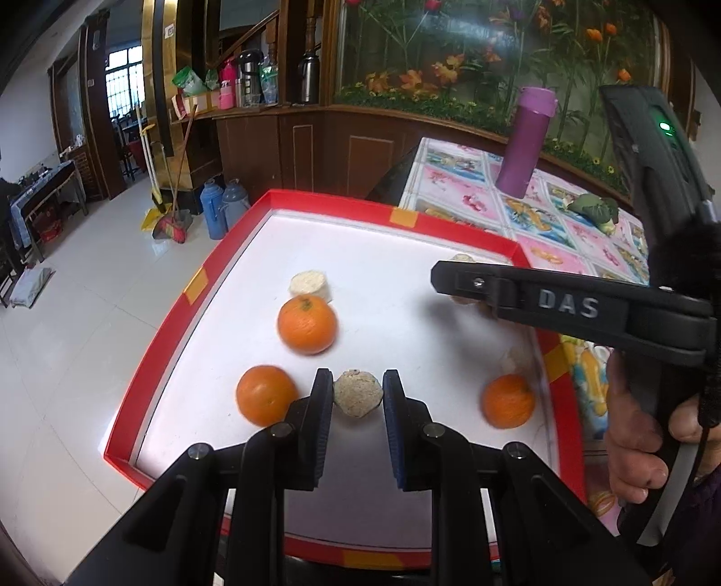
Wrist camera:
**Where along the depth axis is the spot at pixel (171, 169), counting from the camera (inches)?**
58.4 in

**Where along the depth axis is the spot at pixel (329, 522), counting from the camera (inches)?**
4.1 in

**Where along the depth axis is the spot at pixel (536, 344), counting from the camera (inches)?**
7.5 in

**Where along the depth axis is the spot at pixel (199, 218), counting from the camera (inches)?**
67.5 in

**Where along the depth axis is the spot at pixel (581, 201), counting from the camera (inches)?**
16.7 in

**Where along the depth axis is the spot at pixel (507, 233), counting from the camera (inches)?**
12.9 in

